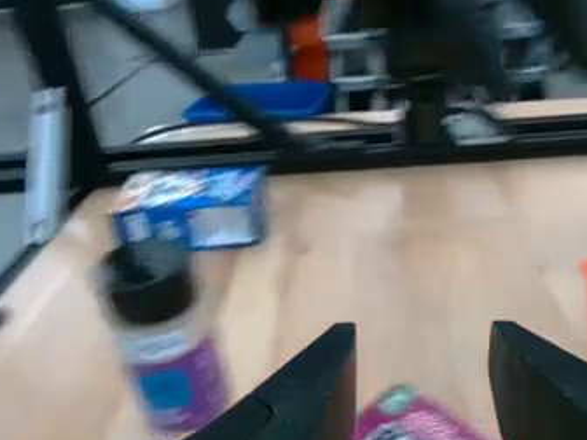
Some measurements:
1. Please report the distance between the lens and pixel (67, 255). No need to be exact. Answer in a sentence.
In camera coordinates, pixel (67, 255) has a depth of 52cm.
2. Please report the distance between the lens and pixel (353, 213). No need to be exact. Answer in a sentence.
In camera coordinates, pixel (353, 213) has a depth of 52cm.
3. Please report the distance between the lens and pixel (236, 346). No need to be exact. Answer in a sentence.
In camera coordinates, pixel (236, 346) has a depth of 38cm.
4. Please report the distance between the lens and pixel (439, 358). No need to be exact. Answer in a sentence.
In camera coordinates, pixel (439, 358) has a depth of 34cm.
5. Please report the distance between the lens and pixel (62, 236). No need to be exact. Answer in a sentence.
In camera coordinates, pixel (62, 236) has a depth of 55cm.
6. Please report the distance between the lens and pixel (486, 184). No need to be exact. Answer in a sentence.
In camera coordinates, pixel (486, 184) has a depth of 53cm.
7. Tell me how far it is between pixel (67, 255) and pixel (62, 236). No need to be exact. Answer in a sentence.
The direct distance between pixel (67, 255) and pixel (62, 236) works out to 4cm.
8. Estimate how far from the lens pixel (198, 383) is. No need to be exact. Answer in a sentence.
Pixel (198, 383) sits 28cm from the camera.
